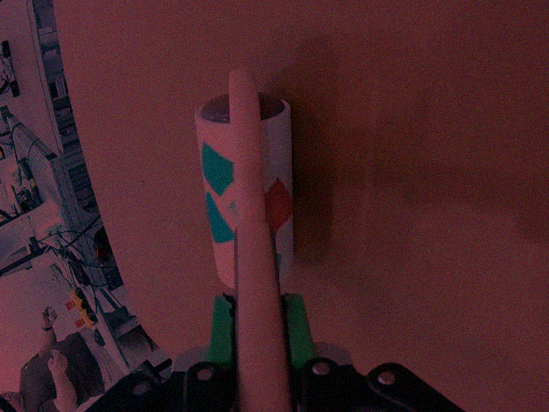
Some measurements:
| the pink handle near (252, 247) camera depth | 15.2 cm |
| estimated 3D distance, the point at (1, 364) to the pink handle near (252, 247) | 390.2 cm |
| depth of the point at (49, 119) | 122.8 cm |
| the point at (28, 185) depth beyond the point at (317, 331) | 164.0 cm |
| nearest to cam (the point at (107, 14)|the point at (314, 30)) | the point at (314, 30) |
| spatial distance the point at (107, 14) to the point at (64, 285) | 215.4 cm |
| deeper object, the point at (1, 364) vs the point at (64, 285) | the point at (1, 364) |
